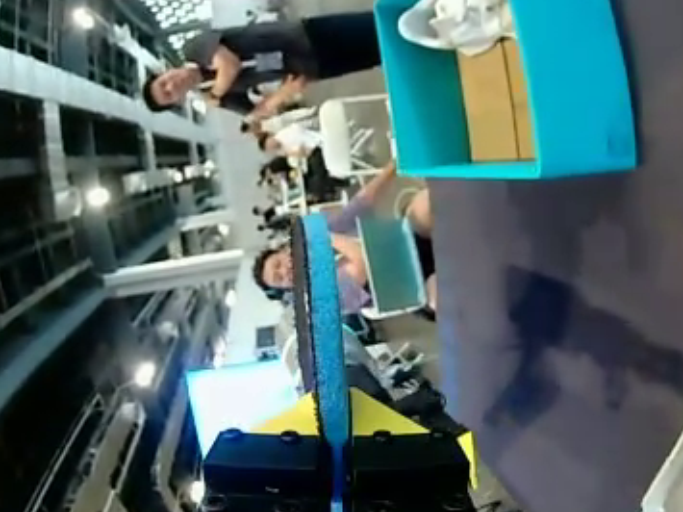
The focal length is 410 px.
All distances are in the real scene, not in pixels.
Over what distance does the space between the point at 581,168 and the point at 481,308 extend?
0.47m

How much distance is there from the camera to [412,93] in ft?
2.01

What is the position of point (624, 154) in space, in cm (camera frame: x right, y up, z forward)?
(26.9, 9.3, 30.8)

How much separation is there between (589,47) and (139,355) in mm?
6353

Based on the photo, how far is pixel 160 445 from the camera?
17.475 feet

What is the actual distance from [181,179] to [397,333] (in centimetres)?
474.4

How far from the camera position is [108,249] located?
523.2cm

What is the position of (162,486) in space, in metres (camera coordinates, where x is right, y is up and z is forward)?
(-2.701, -3.524, 5.014)

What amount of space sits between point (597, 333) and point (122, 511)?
5.75 metres

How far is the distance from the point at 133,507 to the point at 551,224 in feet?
19.63

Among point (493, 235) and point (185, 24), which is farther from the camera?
point (185, 24)

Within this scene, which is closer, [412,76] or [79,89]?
[412,76]

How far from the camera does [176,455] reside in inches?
218.87

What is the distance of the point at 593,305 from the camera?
0.42 metres

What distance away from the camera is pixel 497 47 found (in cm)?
49.4

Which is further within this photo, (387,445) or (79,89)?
(79,89)

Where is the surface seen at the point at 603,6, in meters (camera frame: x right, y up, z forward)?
(0.256, 0.239, 0.277)

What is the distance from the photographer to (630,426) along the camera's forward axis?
35.8 centimetres

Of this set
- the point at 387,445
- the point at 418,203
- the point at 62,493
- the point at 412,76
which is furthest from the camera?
the point at 62,493

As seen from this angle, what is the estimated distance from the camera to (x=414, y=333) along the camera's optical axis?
387.5 centimetres

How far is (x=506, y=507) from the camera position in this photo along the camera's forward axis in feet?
7.10

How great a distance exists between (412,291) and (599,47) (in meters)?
1.27

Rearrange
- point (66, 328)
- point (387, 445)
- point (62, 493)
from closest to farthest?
point (387, 445), point (62, 493), point (66, 328)
